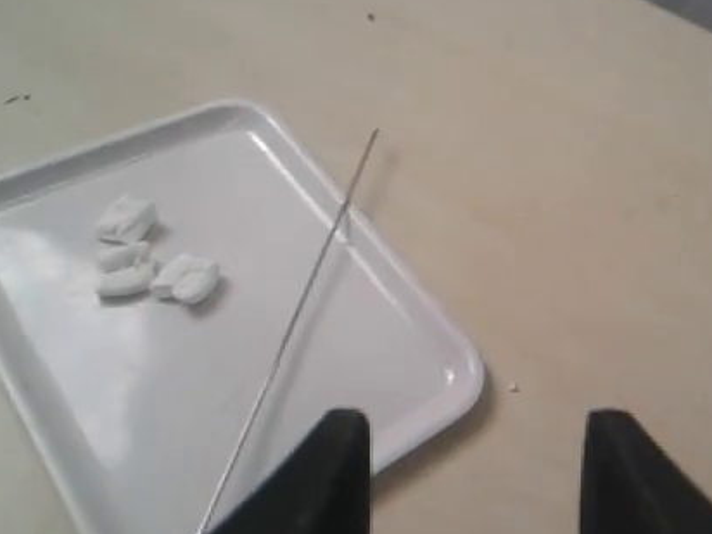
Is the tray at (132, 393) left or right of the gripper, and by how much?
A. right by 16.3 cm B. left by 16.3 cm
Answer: B
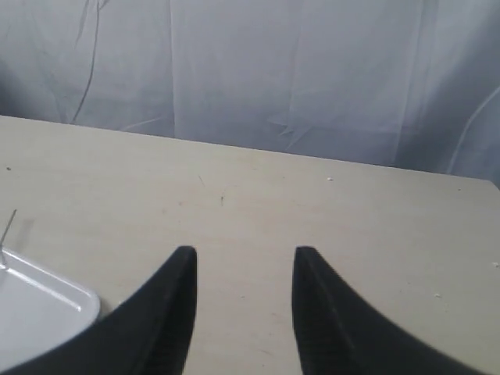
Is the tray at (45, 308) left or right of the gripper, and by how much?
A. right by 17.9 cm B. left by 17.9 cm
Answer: B
